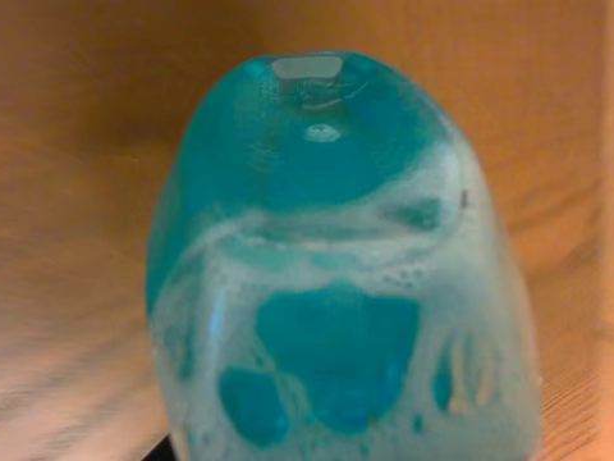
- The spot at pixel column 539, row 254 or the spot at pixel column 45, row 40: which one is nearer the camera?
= spot at pixel column 45, row 40
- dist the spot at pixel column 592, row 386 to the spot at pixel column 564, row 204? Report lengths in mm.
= 175
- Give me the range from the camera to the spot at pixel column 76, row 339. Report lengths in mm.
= 147
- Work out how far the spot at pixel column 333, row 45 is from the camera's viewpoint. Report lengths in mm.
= 188
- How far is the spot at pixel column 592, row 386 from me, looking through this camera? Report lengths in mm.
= 360
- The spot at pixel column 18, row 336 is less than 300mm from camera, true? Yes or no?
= yes
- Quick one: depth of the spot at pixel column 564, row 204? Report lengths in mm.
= 307
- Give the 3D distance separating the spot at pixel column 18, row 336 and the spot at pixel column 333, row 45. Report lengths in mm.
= 169
